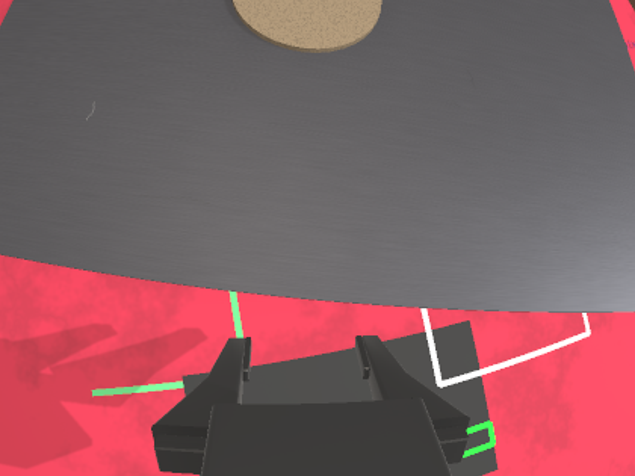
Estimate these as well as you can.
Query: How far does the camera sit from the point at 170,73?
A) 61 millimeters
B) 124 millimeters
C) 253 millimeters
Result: C)
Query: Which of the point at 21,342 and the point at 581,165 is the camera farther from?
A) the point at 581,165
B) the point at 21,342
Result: A)
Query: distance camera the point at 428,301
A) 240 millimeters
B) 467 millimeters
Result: A)
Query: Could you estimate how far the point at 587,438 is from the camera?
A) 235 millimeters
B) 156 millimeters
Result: A)
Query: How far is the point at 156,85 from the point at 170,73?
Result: 11 millimeters
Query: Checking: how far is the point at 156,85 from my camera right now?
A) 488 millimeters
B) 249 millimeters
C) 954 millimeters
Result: B)
